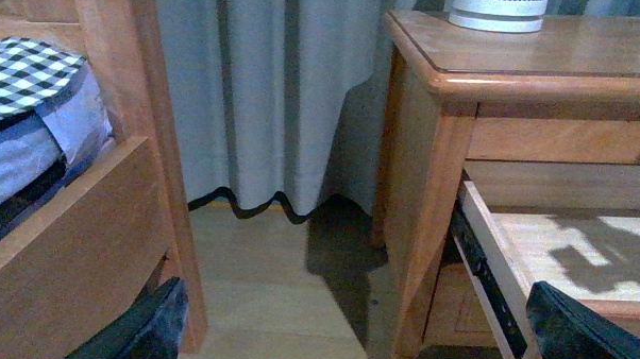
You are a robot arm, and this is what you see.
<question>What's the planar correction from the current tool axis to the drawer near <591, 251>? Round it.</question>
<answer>27 cm to the right, 19 cm down</answer>
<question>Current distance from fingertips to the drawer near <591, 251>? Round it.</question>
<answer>43 cm</answer>
